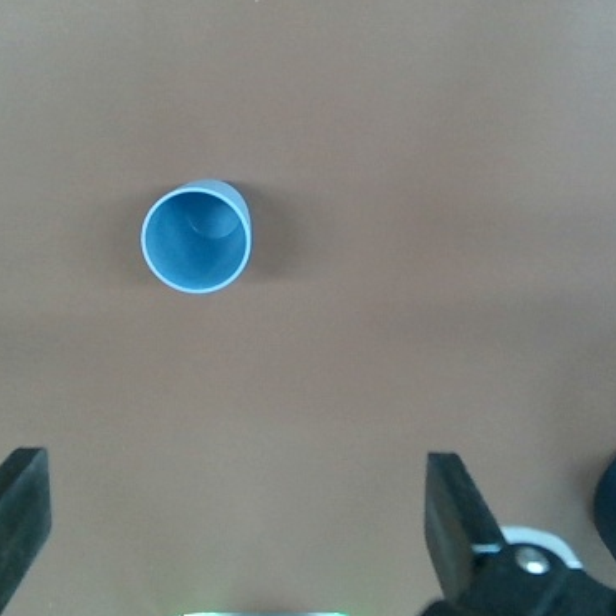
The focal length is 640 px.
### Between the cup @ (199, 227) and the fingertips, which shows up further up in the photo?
The cup @ (199, 227).

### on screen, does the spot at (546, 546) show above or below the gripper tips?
Below.

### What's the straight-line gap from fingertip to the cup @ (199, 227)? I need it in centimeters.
40.2 cm.

